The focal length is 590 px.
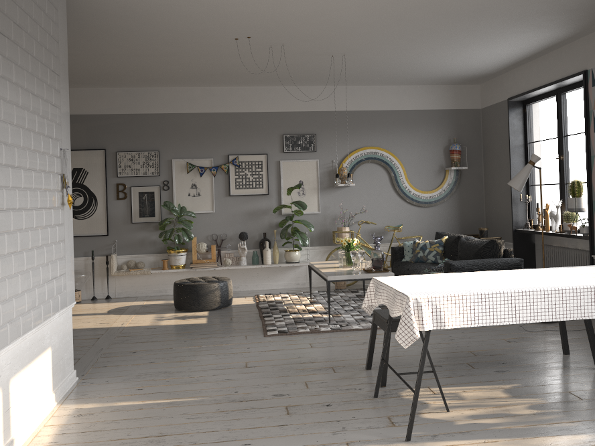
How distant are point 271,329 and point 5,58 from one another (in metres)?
3.63

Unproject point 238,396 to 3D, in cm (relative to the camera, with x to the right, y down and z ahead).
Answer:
(-40, 117, 408)

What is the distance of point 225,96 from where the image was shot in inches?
340

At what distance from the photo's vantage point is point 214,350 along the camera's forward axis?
535 centimetres

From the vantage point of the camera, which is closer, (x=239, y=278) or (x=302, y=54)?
(x=302, y=54)

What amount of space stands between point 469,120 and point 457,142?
15.7 inches

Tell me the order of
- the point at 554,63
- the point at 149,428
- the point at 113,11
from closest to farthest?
the point at 149,428 → the point at 113,11 → the point at 554,63

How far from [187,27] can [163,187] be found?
3392mm

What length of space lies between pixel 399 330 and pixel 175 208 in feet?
18.1

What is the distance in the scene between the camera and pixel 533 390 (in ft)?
13.0

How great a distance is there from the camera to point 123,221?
8.55 m

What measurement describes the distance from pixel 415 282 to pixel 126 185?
587 centimetres

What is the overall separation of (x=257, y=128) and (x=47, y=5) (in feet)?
15.8

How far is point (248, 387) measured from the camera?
4.27 m

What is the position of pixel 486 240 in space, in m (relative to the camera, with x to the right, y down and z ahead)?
(2.19, 0.20, 6.84)

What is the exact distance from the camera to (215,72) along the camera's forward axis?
301 inches

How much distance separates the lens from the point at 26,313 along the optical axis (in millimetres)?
3527

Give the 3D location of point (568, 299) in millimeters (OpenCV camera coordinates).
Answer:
(1495, 419, 3265)

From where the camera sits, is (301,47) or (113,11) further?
(301,47)

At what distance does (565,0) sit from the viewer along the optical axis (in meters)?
5.10

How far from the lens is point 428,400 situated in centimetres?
386

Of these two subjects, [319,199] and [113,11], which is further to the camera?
[319,199]

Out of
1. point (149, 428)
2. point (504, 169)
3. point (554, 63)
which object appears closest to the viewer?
point (149, 428)
